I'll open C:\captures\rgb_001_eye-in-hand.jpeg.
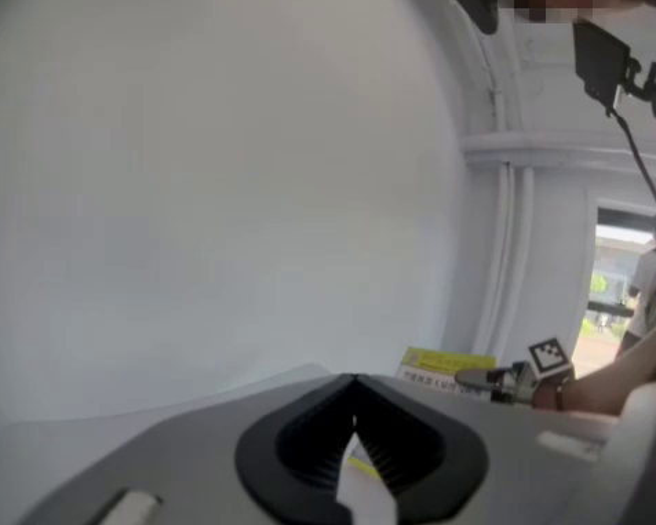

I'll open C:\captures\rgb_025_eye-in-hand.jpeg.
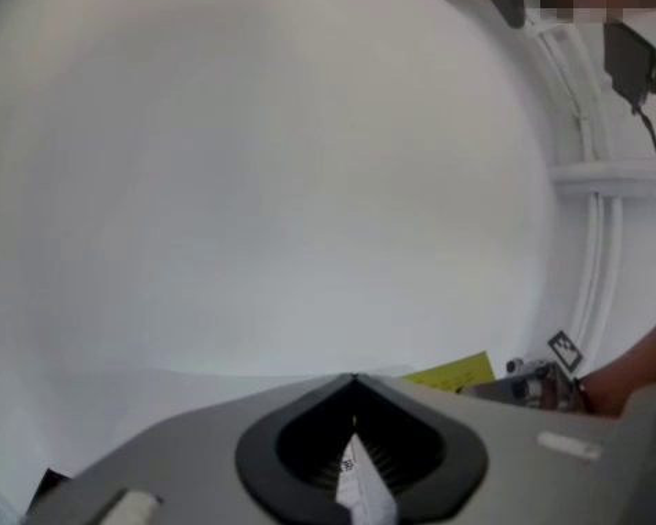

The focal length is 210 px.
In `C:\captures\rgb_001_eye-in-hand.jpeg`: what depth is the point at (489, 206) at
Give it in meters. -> ~1.413m.
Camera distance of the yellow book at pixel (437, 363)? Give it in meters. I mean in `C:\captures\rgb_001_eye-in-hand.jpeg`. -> ~0.345m.
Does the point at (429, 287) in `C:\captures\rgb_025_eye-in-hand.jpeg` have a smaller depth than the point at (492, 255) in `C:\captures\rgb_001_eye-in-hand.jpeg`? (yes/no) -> Yes.
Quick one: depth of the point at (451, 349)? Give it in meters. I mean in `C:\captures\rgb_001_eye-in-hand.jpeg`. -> ~1.628m.
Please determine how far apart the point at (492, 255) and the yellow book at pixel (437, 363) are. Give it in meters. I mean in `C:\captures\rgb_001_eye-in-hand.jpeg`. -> ~1.376m.
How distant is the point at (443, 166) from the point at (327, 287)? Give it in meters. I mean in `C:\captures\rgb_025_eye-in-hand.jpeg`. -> ~0.557m.
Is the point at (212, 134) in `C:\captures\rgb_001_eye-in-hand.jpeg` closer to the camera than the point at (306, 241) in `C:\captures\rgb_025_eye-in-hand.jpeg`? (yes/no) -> Yes.
